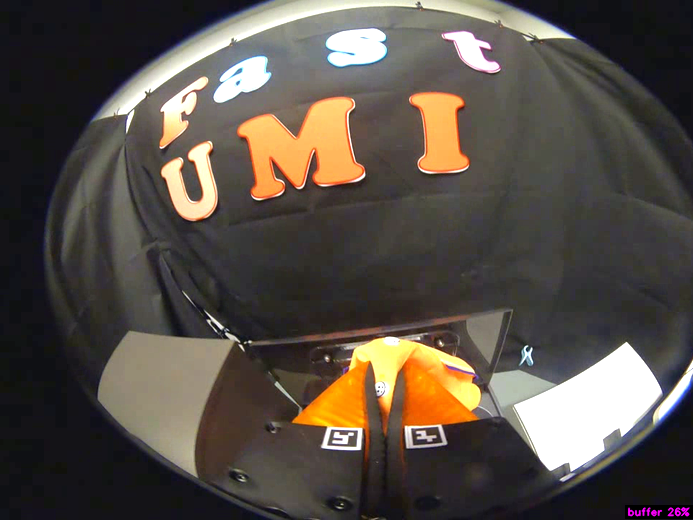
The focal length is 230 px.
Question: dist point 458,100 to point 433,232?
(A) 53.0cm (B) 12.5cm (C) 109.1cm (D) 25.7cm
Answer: (A)

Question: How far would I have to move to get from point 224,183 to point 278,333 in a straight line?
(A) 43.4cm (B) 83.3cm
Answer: (B)

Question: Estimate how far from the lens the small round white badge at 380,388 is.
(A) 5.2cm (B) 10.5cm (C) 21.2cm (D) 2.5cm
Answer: (B)

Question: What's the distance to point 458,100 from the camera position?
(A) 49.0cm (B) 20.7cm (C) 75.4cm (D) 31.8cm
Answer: (A)

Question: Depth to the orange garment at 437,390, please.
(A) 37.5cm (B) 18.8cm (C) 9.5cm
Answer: (C)

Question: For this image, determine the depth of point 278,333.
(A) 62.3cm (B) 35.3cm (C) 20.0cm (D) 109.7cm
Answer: (D)

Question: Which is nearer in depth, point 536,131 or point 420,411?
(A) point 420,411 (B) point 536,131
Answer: (A)

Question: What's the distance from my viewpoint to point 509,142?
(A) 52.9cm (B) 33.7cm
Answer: (A)

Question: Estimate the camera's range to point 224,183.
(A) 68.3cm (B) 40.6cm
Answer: (A)

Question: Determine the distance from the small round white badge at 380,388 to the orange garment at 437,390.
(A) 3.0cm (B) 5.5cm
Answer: (A)

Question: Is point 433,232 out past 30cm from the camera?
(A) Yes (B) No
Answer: (A)

